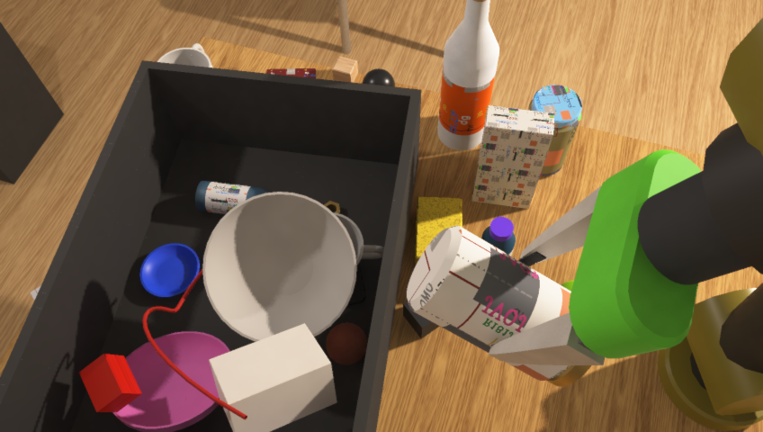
<question>Which of the two, the ball near <346, 344> or the box near <274, 381>, is further from the camera? Answer in JSON.</question>
<answer>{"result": "ball"}</answer>
<question>Tell which is farther away: the spot at <730, 150> or the spot at <395, 308>. Answer in JSON.</question>
<answer>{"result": "spot at <395, 308>"}</answer>
<question>Are the camera and the block near <110, 382> separated by more than 2000 mm? Answer in JSON.</question>
<answer>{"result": false}</answer>
<question>Who's farther from the camera here, the spot at <760, 111> or the spot at <747, 427>? Answer in JSON.</question>
<answer>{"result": "spot at <747, 427>"}</answer>
<question>quick check: the spot at <726, 413> or the spot at <148, 45> closer to cam? Answer in JSON.</question>
<answer>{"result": "spot at <726, 413>"}</answer>
<question>Need depth of the spot at <190, 249> from the camera. (Unit: millimetres) Answer in JSON.</question>
<answer>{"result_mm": 960}</answer>
